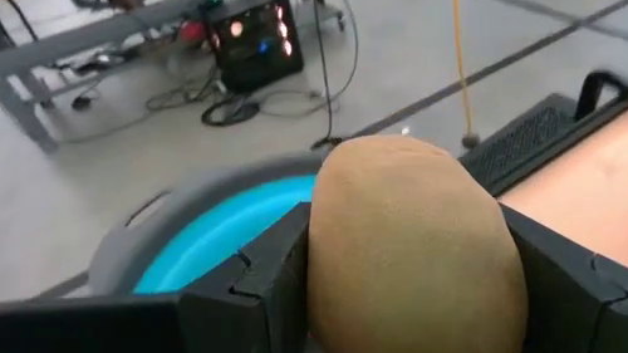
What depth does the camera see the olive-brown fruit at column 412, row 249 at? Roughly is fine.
It's roughly 75 millimeters from the lens.
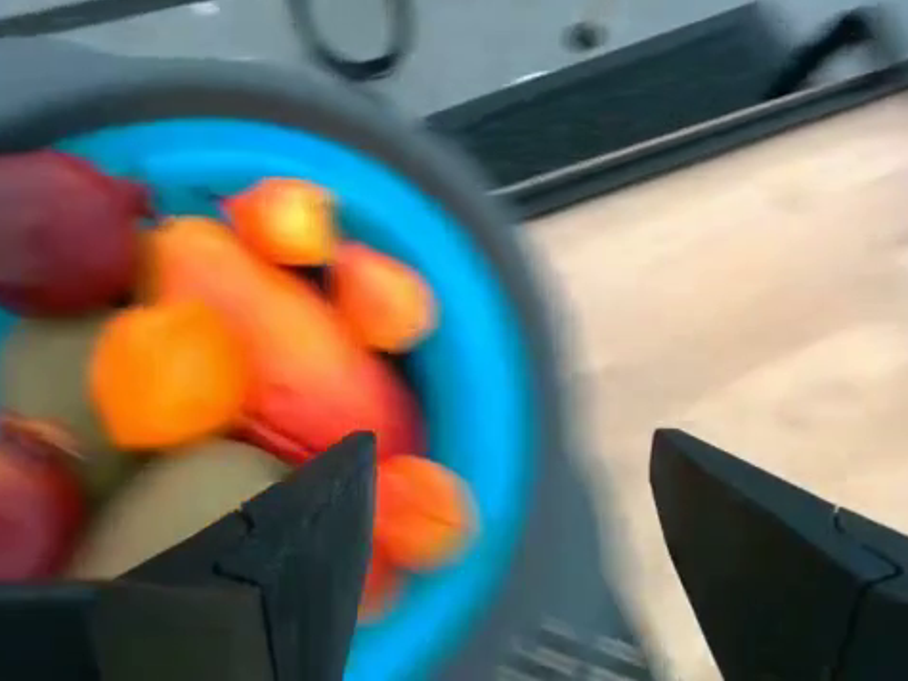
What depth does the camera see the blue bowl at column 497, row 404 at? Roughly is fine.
It's roughly 190 millimeters from the lens.
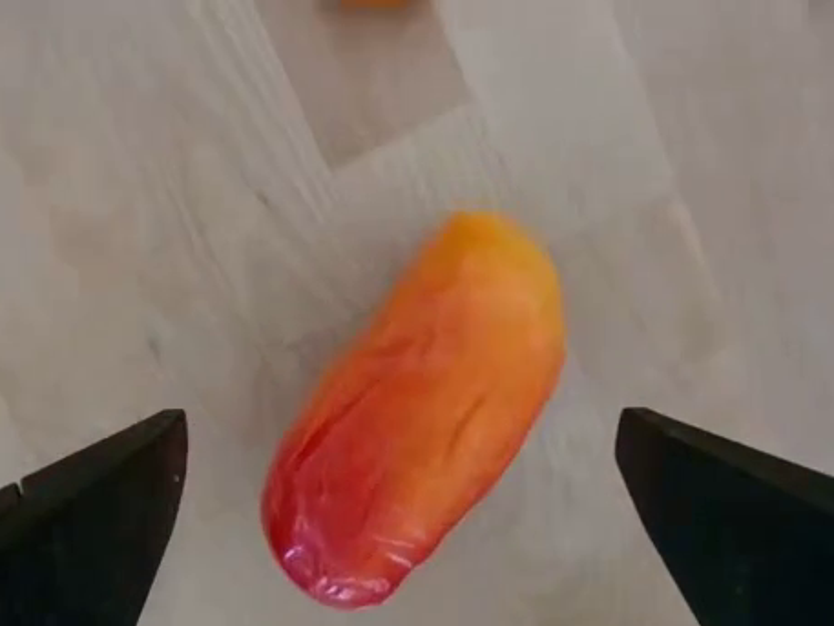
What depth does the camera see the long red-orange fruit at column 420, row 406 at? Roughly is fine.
It's roughly 145 millimeters from the lens.
